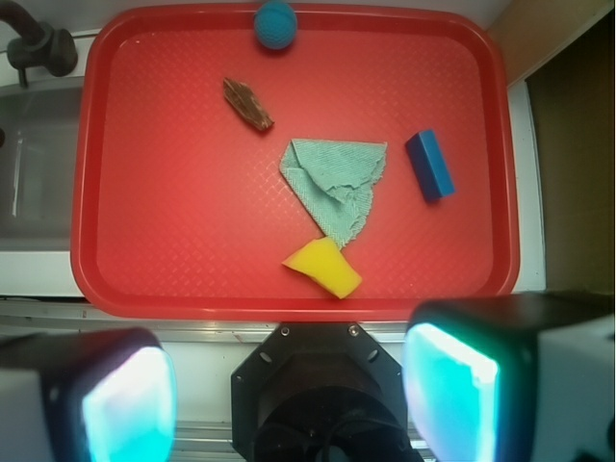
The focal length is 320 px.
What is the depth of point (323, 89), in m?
0.303
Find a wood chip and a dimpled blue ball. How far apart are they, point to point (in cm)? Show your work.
Wood chip: pixel (241, 96), depth ≈ 28.6 cm
Dimpled blue ball: pixel (274, 18), depth ≈ 27.4 cm
Difference in the image plane ≈ 7.4 cm
Depth difference = 28.6 − 27.4 = 1.2 cm
Distance = √(difference in the image plane² + depth difference²) = √(7.4² + 1.2²) = 7.5 cm
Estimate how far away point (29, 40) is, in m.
0.270
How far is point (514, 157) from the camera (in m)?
0.303
